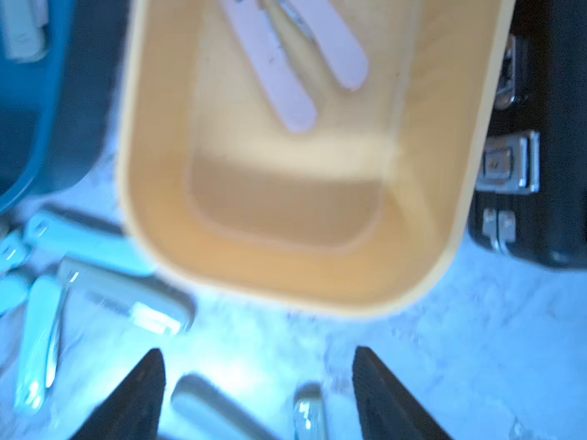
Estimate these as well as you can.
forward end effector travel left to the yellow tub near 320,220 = 10 cm.
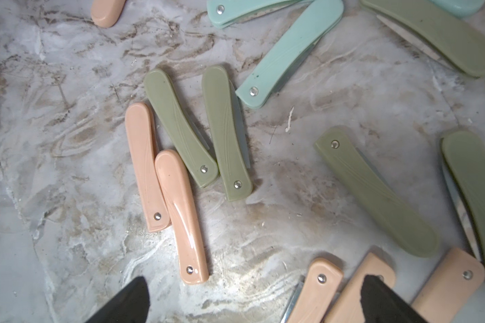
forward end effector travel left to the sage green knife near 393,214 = 6 cm.
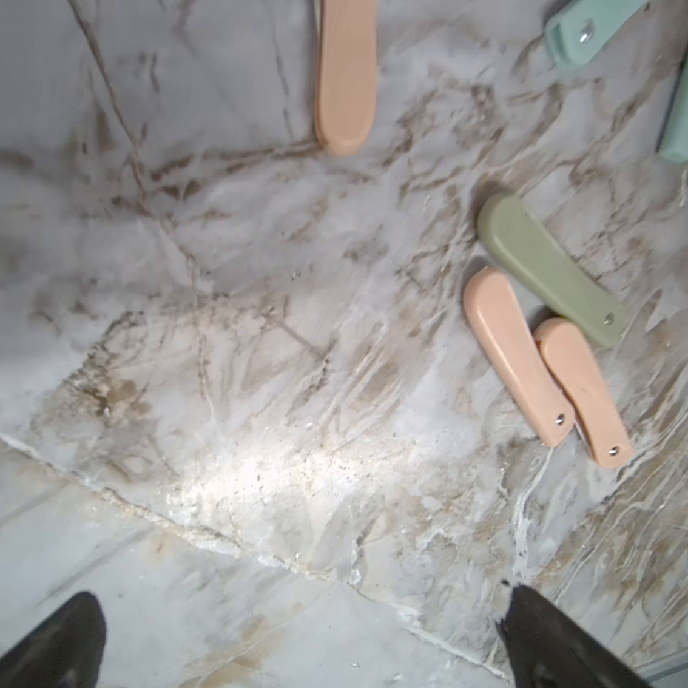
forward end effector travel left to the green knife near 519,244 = 12 cm.
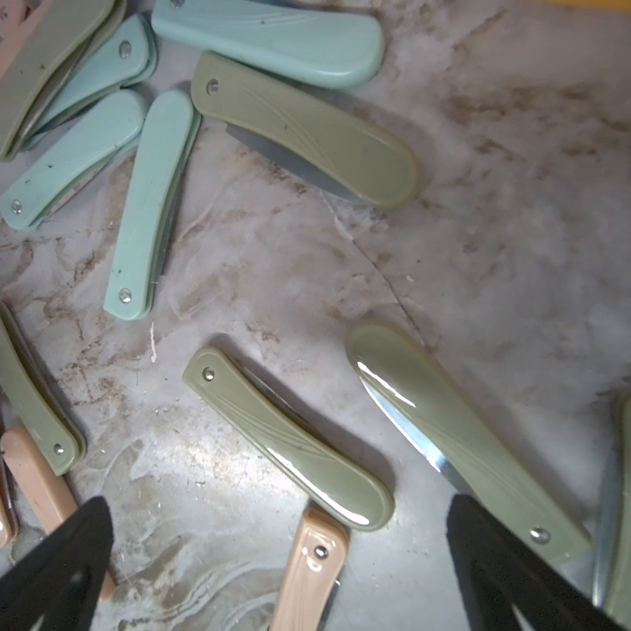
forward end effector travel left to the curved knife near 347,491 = 3 cm.
